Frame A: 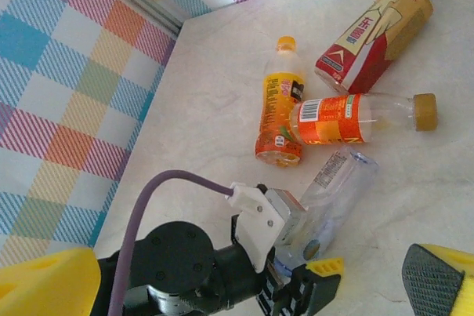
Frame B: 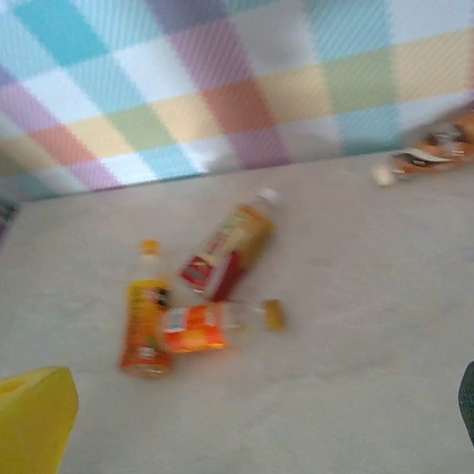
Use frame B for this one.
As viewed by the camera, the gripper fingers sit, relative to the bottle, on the right.
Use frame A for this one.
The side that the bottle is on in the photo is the right.
